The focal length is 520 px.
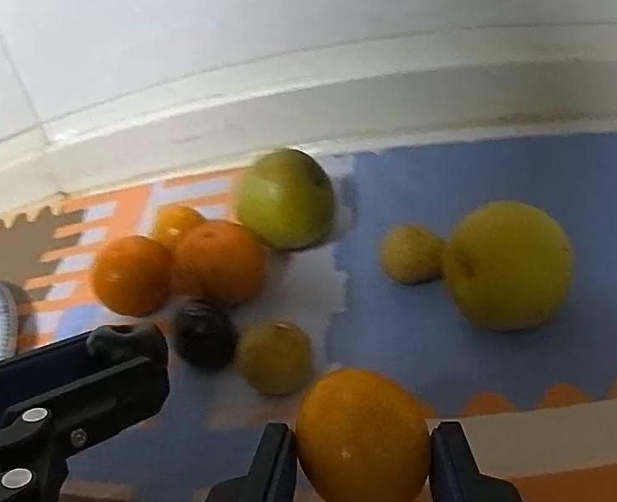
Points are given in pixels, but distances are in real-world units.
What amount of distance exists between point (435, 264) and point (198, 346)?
0.10 m

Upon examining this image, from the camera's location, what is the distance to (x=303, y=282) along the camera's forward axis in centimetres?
24.1

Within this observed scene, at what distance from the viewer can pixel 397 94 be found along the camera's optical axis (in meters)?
0.31

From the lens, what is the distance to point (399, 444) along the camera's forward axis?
0.11 m

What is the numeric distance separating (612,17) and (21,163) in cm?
44.6

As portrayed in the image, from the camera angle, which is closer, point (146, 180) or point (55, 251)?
point (55, 251)

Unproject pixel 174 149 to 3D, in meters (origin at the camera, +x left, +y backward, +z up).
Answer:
(0.096, -0.358, 0.073)

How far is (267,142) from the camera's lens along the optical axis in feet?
1.14

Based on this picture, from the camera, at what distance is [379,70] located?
0.31 m

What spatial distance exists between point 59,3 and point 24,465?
31.8 centimetres

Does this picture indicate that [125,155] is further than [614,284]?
Yes

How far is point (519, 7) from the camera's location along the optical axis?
27.6cm

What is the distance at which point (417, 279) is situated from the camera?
0.706ft

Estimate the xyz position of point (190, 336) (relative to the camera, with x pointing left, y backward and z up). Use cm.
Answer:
(4.8, -20.5, -3.4)

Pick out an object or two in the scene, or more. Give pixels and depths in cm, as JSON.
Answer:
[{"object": "orange", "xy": [362, 443], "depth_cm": 11.2}]

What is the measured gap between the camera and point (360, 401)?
0.12 m

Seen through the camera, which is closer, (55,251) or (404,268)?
(404,268)

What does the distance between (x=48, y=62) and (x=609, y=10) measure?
38.6 centimetres
